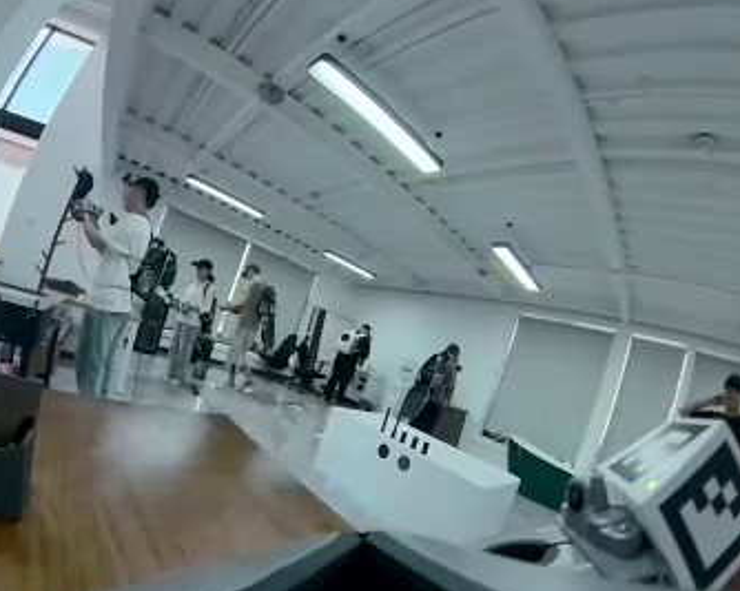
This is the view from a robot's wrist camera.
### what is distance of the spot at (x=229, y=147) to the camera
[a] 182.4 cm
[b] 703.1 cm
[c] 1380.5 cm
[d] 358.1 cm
d

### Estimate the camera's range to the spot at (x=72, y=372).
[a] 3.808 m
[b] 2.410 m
b

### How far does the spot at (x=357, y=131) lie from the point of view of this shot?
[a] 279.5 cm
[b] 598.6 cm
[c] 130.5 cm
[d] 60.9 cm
a

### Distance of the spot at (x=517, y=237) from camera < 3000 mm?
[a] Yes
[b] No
b

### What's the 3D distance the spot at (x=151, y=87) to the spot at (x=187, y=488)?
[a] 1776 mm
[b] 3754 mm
b

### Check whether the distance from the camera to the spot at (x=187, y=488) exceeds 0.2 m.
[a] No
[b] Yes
b

